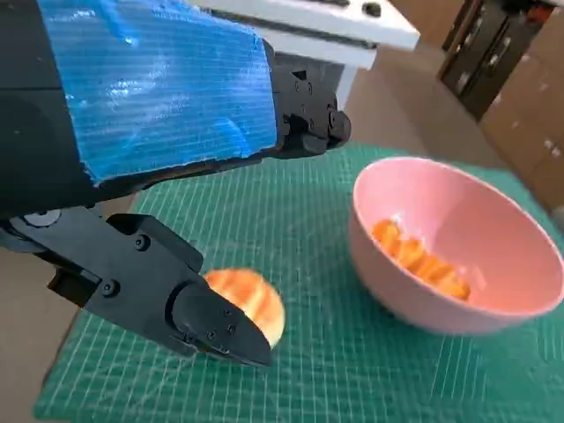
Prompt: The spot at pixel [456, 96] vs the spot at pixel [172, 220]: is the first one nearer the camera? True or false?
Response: false

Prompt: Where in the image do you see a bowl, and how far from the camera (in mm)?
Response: [494, 264], 343 millimetres

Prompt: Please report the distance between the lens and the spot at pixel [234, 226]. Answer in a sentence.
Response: From the viewpoint of this photo, the spot at pixel [234, 226] is 379 millimetres away.

